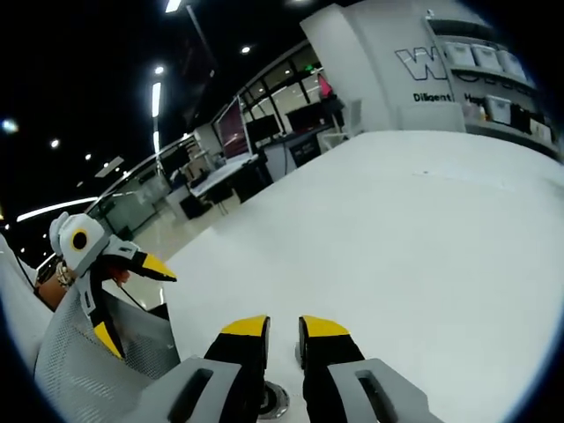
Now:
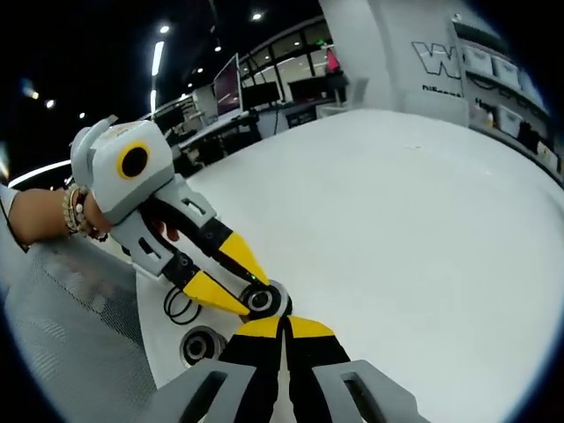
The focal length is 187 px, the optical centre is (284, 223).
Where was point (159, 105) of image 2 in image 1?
[163, 146]
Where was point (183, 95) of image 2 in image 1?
[185, 135]
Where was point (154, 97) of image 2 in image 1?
[157, 138]
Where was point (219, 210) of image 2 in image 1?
[249, 262]
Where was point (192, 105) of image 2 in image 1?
[195, 144]
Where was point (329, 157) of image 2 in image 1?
[344, 197]
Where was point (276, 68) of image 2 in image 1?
[271, 99]
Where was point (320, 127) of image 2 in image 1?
[327, 160]
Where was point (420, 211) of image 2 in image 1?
[435, 243]
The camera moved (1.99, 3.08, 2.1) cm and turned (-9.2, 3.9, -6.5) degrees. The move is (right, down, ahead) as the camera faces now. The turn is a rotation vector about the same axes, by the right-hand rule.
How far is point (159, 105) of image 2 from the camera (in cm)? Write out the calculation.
Match in image 1: (163, 146)
Lens distortion: too large to triangulate
Estimated depth ~ 334.5 cm
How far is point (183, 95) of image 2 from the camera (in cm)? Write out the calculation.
Match in image 1: (185, 135)
Lens distortion: too large to triangulate
Estimated depth ~ 356.0 cm
